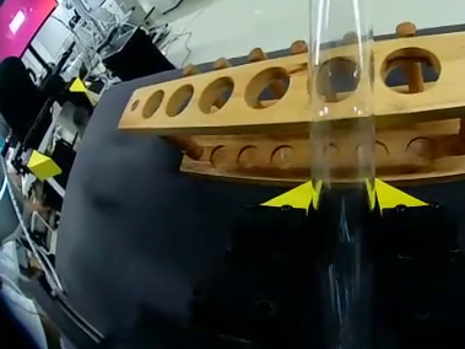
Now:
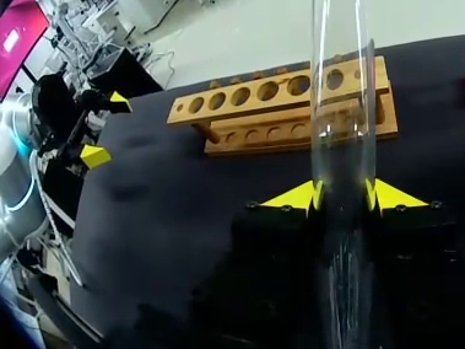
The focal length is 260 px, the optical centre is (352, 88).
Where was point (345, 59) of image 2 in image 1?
moved
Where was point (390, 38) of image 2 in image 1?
[423, 26]
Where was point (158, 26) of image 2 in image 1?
[178, 6]
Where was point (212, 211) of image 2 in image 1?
[189, 261]
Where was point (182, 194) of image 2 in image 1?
[153, 224]
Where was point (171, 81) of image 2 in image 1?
[186, 63]
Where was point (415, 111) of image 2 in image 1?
out of view
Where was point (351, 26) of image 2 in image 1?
moved
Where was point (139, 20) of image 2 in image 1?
[158, 0]
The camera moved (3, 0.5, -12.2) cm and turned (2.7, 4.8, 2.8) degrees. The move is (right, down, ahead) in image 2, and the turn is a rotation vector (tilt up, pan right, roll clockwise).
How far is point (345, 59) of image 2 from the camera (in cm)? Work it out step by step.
In image 1: it moved, so can't triangulate
Depth ≈ 10.0 cm
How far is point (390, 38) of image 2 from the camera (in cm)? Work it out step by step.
In image 1: (423, 26)
Lens distortion: small
With the camera's turn undone = (423, 26) rotated by (-2.7, -4.8, -2.8) degrees = (397, 37)
Shift in x = 397 − 390 = 7 px, too small to triangulate
Depth ≈ 159.5 cm
